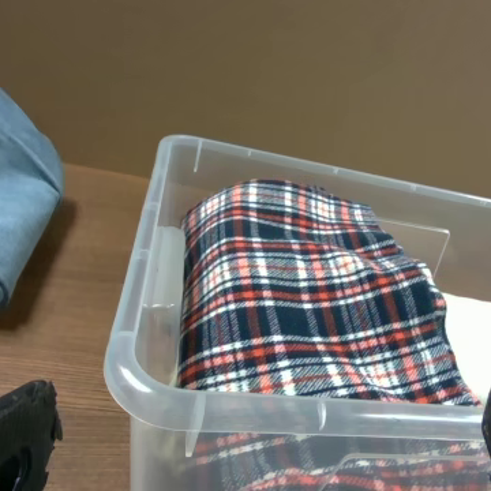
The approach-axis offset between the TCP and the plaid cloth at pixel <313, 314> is 14.5 cm.
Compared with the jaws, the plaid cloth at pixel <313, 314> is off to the right.
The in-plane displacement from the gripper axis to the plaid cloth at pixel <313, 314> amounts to 2.3 cm to the right and 7.7 cm down.
